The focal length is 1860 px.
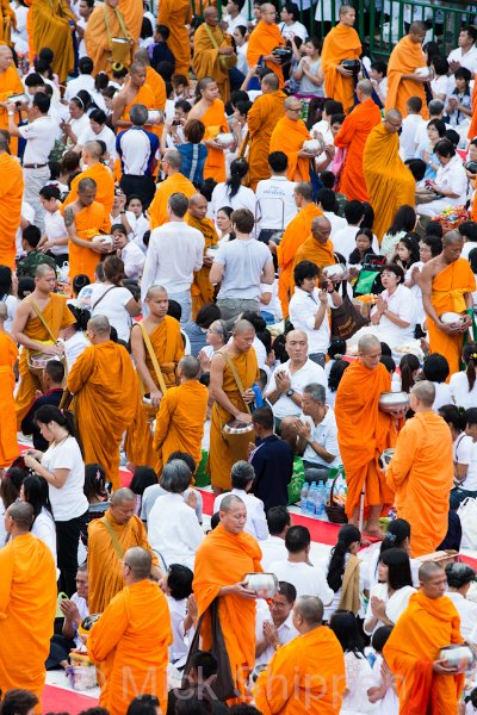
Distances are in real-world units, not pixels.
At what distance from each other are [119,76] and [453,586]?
35.6 ft

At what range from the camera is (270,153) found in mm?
17828

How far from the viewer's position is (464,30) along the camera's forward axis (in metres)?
20.7

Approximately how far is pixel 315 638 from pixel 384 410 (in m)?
3.35

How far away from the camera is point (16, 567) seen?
9.48m

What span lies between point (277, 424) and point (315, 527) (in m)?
0.87

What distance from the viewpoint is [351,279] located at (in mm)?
15773

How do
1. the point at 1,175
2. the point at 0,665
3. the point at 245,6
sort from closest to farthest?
the point at 0,665 < the point at 1,175 < the point at 245,6

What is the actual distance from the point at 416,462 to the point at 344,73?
8998 mm

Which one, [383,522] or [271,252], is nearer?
[383,522]

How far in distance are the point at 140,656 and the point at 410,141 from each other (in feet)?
33.8

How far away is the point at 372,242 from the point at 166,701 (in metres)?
7.30

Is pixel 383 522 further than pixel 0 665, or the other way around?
pixel 383 522

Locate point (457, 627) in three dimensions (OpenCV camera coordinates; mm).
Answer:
(1107, 1366, 9430)

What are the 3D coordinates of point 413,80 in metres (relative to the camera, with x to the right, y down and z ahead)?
(1.82, -2.89, 19.41)

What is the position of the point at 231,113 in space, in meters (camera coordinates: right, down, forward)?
(-0.07, -2.63, 20.09)

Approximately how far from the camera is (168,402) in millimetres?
12109

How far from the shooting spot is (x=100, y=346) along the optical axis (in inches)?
480

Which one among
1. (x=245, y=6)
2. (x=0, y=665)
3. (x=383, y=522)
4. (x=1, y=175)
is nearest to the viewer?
(x=0, y=665)

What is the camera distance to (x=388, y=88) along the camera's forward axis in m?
19.8

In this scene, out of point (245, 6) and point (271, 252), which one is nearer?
point (271, 252)

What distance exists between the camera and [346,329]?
574 inches

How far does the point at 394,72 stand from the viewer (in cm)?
1956
